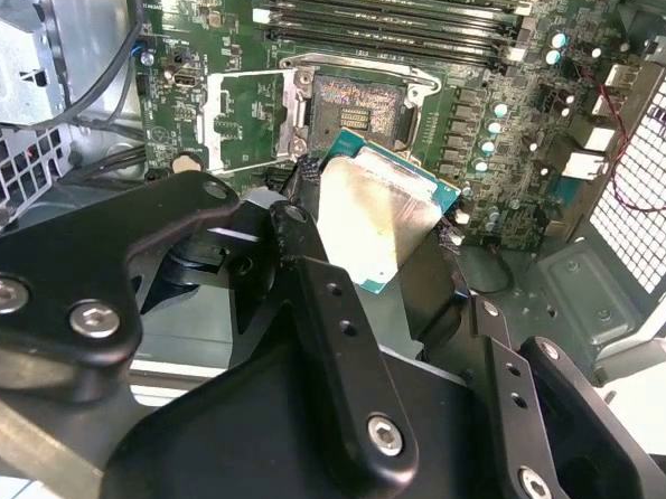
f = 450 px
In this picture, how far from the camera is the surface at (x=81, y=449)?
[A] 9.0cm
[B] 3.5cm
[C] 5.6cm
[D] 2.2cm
C

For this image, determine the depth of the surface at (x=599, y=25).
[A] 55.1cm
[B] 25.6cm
B

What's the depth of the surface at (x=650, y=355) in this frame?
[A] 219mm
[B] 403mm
A

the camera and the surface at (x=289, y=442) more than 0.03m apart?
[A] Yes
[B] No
A

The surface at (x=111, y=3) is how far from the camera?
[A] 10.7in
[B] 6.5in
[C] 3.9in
A

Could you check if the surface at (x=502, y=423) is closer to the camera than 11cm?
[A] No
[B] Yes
B

